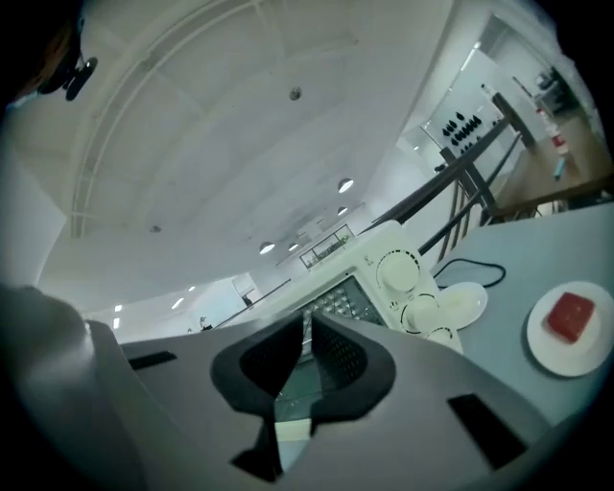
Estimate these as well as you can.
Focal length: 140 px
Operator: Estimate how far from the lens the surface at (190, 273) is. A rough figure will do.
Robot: 3.0 m
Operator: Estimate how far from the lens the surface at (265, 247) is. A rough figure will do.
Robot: 4.2 m
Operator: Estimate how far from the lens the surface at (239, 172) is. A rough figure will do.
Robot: 2.7 m
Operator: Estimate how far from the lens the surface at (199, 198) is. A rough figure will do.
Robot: 2.5 m
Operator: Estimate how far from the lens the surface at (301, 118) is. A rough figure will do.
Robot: 2.4 m
